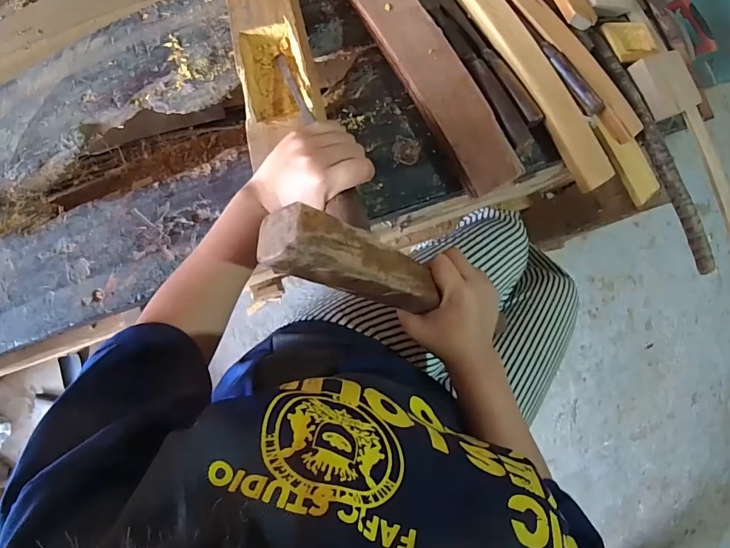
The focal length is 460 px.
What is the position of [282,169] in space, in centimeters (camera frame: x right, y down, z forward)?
(-7.4, -9.5, 40.3)

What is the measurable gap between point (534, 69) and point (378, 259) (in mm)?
346

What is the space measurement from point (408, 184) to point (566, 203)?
447 millimetres

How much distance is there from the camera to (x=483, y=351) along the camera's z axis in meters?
0.424

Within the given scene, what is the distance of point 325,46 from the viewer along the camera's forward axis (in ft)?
1.737

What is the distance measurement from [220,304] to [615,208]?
2.149 ft

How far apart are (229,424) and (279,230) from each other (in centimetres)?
14.1

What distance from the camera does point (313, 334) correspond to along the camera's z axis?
49.8 centimetres

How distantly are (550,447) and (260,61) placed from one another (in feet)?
4.305

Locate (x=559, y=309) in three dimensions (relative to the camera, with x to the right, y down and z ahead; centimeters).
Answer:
(31.9, 5.7, 69.6)

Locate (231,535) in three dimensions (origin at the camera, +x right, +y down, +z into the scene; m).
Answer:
(-0.053, 0.109, 0.160)

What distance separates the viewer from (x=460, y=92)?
19.29 inches

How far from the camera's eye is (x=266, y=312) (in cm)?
117.6

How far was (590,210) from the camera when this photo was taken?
75.0 centimetres

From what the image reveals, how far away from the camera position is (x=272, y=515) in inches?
7.12

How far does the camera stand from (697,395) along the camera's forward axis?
1.356 metres

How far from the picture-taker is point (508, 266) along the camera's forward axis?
67.1 centimetres

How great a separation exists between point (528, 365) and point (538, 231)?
1.275ft
